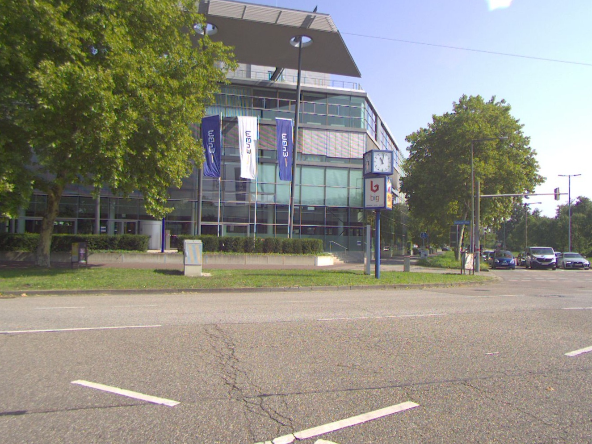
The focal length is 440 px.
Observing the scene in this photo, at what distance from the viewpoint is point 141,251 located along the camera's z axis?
89.8 ft

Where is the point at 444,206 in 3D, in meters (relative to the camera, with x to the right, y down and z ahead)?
(16.42, -1.62, 49.60)

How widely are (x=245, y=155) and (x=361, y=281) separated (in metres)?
18.2

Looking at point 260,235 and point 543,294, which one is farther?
point 260,235

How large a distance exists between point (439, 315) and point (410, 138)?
36985 millimetres

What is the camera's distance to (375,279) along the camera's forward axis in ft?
55.4

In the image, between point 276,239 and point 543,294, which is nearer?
point 543,294

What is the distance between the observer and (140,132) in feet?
58.0

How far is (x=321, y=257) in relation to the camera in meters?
32.3

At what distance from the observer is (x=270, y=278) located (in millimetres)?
15963

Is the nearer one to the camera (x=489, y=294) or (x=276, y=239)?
(x=489, y=294)

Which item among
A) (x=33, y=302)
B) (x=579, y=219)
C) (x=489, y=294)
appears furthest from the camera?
(x=579, y=219)

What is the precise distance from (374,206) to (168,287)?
9.59 metres

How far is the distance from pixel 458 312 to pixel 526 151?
38196 mm

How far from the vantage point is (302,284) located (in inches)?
595

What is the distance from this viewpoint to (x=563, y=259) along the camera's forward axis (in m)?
40.0

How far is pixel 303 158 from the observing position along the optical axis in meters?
44.3

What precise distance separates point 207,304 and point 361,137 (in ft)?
125

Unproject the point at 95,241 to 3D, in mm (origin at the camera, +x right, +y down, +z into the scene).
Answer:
(-12750, 1215, 27415)

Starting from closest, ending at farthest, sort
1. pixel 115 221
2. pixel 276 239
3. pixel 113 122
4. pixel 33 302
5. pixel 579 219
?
pixel 33 302 < pixel 113 122 < pixel 276 239 < pixel 115 221 < pixel 579 219

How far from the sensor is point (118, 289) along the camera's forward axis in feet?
43.7

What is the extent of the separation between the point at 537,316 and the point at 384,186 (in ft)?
34.8

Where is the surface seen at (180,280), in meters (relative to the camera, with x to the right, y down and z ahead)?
(-3.89, 1.89, 14.58)
